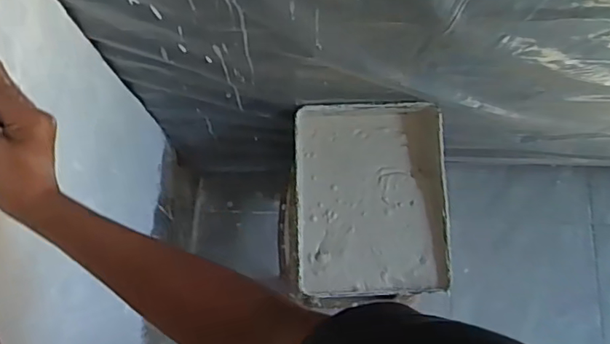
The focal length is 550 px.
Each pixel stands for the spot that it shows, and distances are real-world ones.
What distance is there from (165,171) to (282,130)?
26.4 cm

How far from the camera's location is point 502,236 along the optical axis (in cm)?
142.0

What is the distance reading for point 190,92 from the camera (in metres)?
0.94

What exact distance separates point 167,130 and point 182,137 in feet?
0.11

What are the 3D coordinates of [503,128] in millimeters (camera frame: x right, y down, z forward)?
(413, -90, 1139)

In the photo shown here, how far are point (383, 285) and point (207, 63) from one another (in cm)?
48.5

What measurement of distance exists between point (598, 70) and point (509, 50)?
0.535 ft

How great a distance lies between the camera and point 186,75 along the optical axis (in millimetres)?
876

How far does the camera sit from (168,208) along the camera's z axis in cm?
117.7

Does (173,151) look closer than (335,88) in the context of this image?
No

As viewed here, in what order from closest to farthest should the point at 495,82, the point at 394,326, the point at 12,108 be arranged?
the point at 394,326
the point at 12,108
the point at 495,82

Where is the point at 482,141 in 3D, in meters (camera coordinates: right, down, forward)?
(0.395, -0.069, 1.219)

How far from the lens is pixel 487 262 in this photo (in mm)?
1405

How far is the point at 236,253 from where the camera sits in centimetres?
147.3

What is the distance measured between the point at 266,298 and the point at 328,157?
23.37 inches

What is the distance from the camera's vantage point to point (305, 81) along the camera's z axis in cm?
92.1

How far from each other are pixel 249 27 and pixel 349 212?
0.42 m

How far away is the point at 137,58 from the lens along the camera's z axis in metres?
0.82

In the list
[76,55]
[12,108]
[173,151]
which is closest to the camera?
[12,108]

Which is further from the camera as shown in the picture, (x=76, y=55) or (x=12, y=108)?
(x=76, y=55)

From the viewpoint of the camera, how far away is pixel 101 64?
0.78 metres

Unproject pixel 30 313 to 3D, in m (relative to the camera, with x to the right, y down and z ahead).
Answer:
(-0.305, 0.158, 0.609)

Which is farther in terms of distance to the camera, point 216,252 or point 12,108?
point 216,252
